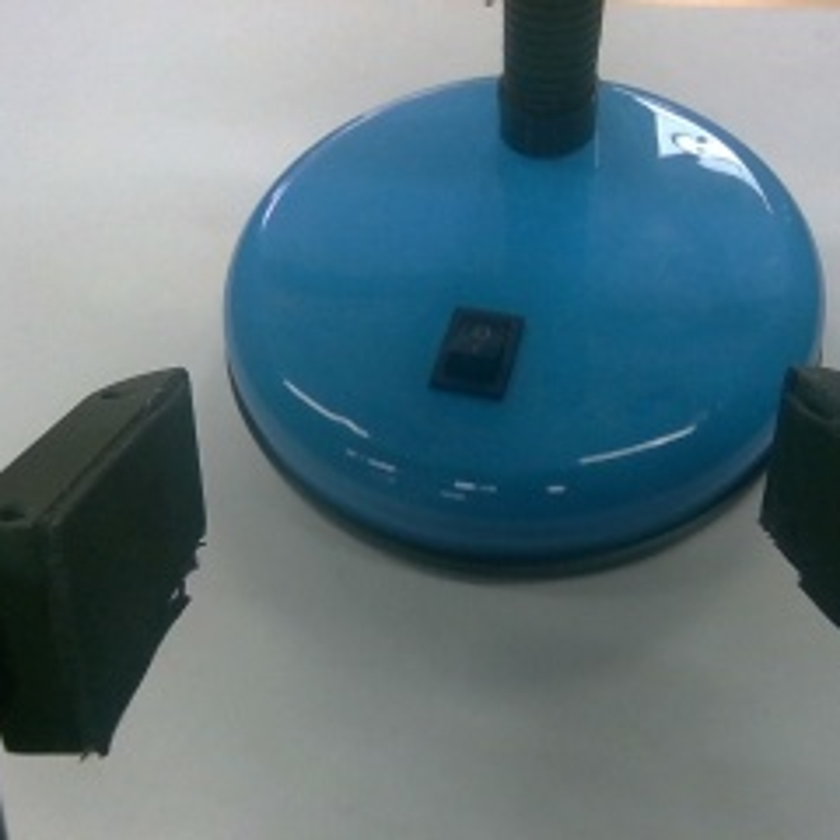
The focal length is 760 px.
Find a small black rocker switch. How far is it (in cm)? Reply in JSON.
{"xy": [477, 351], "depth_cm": 15.7}
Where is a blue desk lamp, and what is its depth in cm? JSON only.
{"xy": [523, 316], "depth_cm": 16.4}
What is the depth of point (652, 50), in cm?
25.7
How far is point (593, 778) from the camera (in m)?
0.136
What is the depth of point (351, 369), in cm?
16.1
